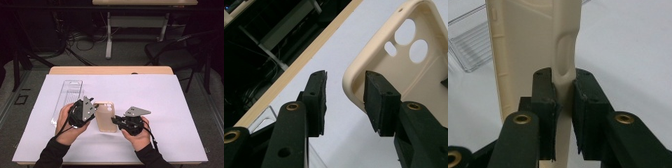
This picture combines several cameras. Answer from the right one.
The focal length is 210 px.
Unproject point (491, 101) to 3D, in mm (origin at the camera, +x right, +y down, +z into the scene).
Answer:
(-76, 19, 230)

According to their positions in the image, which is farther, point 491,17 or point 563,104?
point 491,17

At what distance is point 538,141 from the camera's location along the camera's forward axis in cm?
6.1

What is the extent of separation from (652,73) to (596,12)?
0.462 ft

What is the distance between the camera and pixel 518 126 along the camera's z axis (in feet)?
0.21

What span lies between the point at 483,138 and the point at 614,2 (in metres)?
0.28

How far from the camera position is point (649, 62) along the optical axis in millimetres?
245

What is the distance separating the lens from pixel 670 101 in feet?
0.68

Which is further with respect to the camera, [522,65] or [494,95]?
[494,95]

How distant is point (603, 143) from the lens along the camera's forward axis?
0.256ft

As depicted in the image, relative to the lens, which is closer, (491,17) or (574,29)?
(574,29)

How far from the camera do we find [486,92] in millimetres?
239

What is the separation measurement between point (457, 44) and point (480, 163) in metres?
0.21

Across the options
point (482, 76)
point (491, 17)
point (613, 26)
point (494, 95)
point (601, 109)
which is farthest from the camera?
point (613, 26)

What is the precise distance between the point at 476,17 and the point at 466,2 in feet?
0.21

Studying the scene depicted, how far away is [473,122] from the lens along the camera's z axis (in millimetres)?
214

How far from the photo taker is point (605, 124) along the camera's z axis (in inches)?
2.93

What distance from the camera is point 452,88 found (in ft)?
0.82

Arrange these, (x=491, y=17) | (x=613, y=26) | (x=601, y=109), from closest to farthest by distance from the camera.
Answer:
(x=601, y=109) → (x=491, y=17) → (x=613, y=26)

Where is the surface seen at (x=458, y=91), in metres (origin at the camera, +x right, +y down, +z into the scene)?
(-0.121, 0.009, 0.245)

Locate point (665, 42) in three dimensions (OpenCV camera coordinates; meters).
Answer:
(0.127, -0.051, 0.264)

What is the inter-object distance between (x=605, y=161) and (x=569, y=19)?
0.05 meters

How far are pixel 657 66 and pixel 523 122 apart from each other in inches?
8.29
